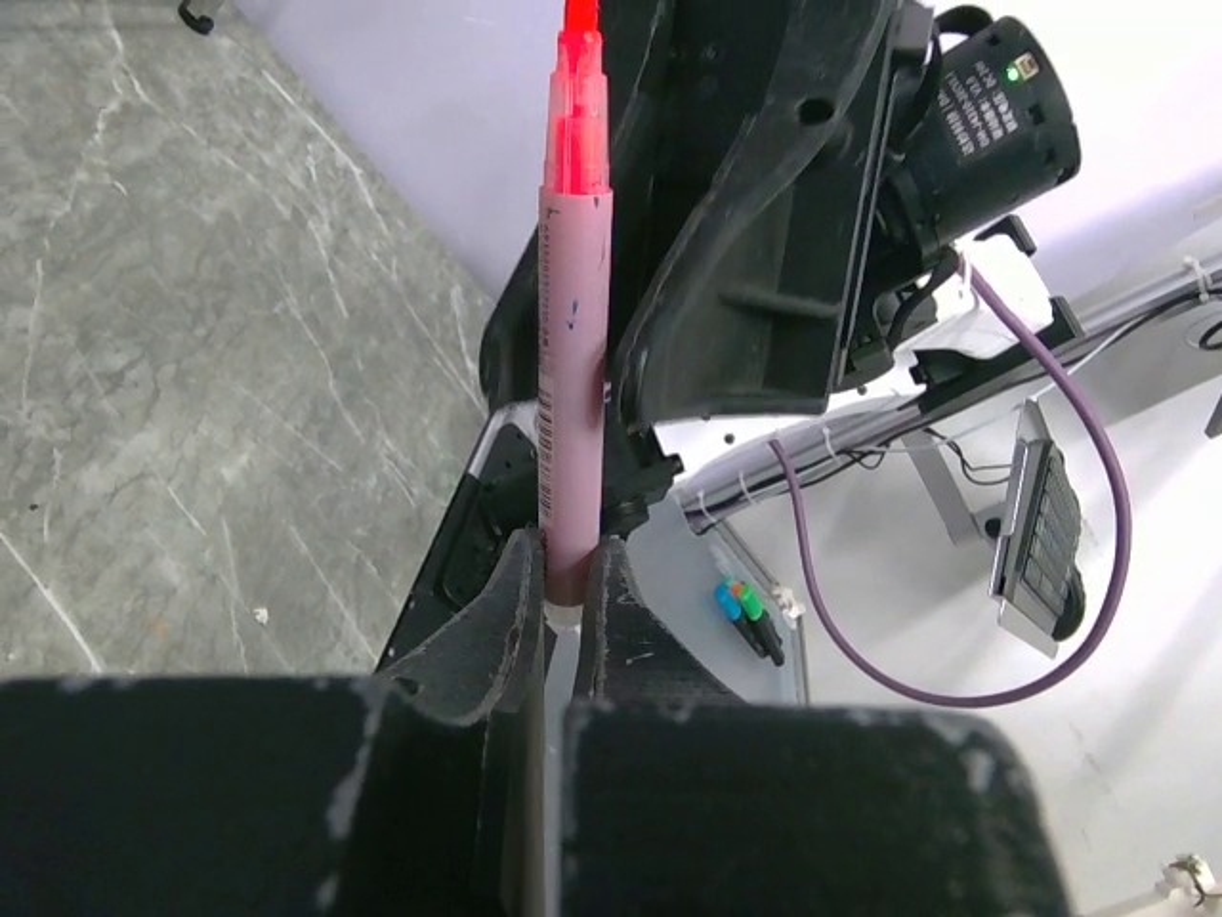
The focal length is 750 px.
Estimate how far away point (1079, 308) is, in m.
0.725
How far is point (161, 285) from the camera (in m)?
0.422
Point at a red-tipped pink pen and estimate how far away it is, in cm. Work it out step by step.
Location: (575, 195)
Edge pixels: (540, 302), (608, 304)
Apparent span = √((608 - 540)² + (304 - 302)²) = 68 px
Physical span ≈ 1.0 cm
Depth = focal length · physical span / apparent span = 750 · 1.0 / 68 = 11.0 cm
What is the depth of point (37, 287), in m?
0.362
